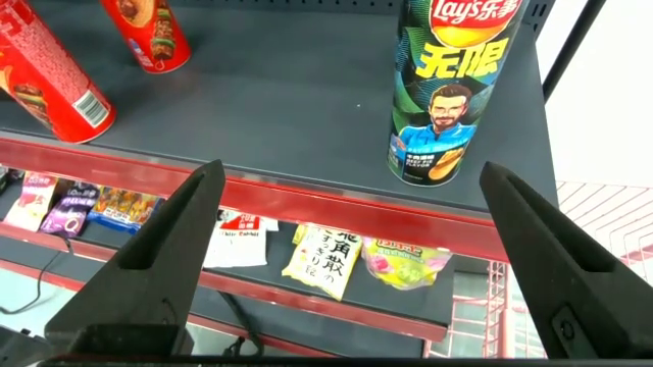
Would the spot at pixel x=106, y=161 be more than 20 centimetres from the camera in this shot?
Yes

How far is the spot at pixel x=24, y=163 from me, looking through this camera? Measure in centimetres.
About 41.5 centimetres

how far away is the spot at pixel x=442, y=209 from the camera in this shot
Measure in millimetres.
About 288 millimetres

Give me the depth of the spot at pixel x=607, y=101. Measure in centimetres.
About 68.0 centimetres

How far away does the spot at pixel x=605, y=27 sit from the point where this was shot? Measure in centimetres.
About 57.7 centimetres

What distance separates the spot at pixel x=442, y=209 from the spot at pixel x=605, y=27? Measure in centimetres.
About 55.5 centimetres

